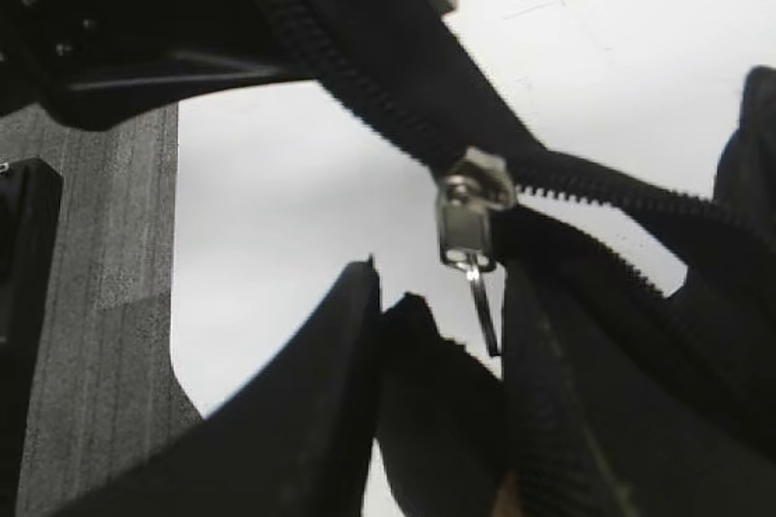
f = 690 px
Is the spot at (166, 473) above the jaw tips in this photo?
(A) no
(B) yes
(A) no
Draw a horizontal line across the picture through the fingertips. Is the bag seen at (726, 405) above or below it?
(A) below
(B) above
(A) below
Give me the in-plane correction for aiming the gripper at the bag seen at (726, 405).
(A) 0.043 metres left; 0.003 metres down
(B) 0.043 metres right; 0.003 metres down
(B) 0.043 metres right; 0.003 metres down
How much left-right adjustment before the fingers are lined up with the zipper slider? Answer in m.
0.004 metres right
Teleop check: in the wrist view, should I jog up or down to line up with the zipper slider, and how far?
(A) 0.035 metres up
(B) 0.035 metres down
(A) 0.035 metres up
